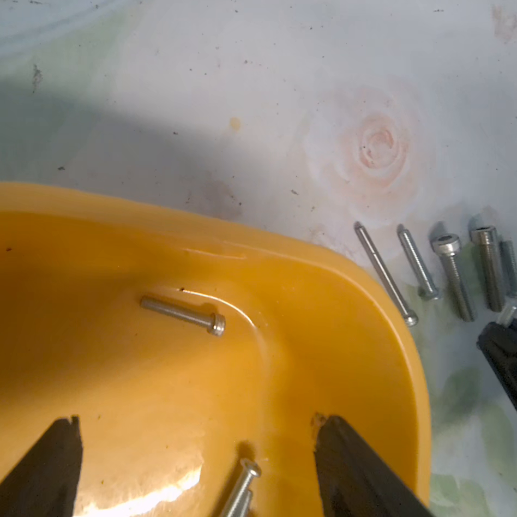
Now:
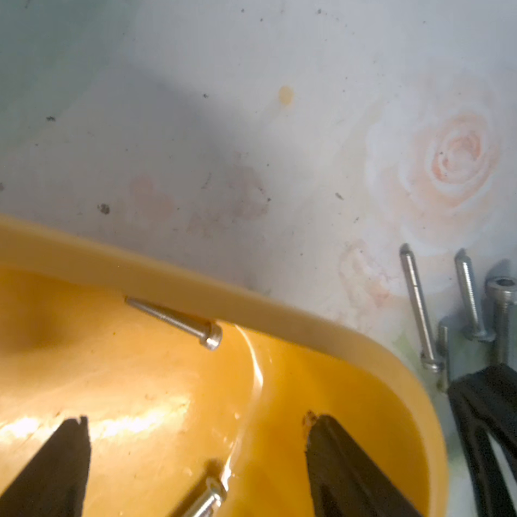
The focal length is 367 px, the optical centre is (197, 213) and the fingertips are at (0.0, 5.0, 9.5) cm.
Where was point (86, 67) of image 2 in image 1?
[83, 127]
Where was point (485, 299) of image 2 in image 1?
[433, 258]
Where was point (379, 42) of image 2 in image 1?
[294, 75]
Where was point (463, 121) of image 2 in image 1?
[373, 121]
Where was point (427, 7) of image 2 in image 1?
[322, 46]
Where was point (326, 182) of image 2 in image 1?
[282, 183]
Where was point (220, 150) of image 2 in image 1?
[194, 171]
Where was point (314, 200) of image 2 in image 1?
[276, 199]
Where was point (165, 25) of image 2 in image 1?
[136, 88]
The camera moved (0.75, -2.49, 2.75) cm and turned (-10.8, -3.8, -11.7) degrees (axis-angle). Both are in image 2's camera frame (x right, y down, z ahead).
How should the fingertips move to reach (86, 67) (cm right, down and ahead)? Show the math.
Same point in image 1: (83, 127)
Lens distortion: small
Corrected for the turn = (83, 127) rotated by (10.8, 3.8, 11.7) degrees = (130, 32)
Parallax in x = 130 − 86 = 44 px
Pixels from centre = 130 − 197 = -67 px
Depth = (focal length × move right − pixels from centre × move ahead) / parallax = (367 × 0.75 − (-67) × 2.75) / 44 = (275.25 − (-184.25)) / 44 = 459.5 / 44 = 10.4 cm
Right of the camera ≈ -3.1 cm
Down from the camera ≈ -3.9 cm
Offset = (right, down, depth) − fingertips = (-3.1, -3.9, 10.4) − (0.0, 5.0, 9.5) = (-3.1, -8.9, 0.9) cm
Is that point where the fingertips would close? no
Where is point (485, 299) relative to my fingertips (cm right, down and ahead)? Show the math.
Same point in image 1: (433, 258)
Lens distortion: small
Corrected for the turn = (433, 258) rotated by (10.8, 3.8, 11.7) degrees = (457, 240)
Parallax in y = 240 − 299 = -59 px
Pixels from centre = 240 − 213 = 27 px
Depth = (focal length × move down − pixels from centre × move ahead) / parallax = (367 × (-2.49) − 27 × 2.75) / (-59) = (-913.83 − 74.25) / (-59) = -988.08 / (-59) = 16.7 cm
Right of the camera ≈ 13.2 cm
Down from the camera ≈ 3.6 cm
Offset = (right, down, depth) − fingertips = (13.2, 3.6, 16.7) − (0.0, 5.0, 9.5) = (13.2, -1.4, 7.2) cm
Is that point where the fingertips would close? no
